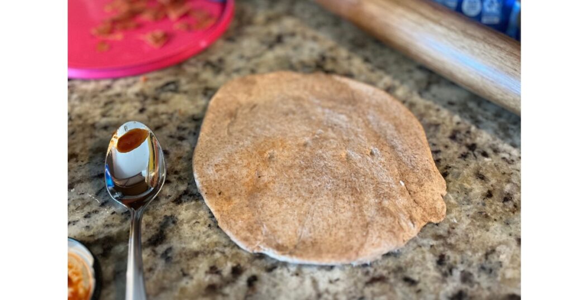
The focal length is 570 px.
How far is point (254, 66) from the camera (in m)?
0.489
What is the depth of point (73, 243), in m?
0.347
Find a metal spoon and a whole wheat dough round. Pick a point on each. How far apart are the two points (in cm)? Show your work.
Metal spoon: at (134, 188), depth ≈ 37.0 cm
Whole wheat dough round: at (316, 168), depth ≈ 38.0 cm
Offset across the image ≈ 11.8 cm
Depth offset = 38.0 - 37.0 = 1.0 cm
Distance = sqrt(offset across the image^2 + depth offset^2) = sqrt(11.8^2 + 1.0^2) = 11.8 cm
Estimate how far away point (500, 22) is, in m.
0.474
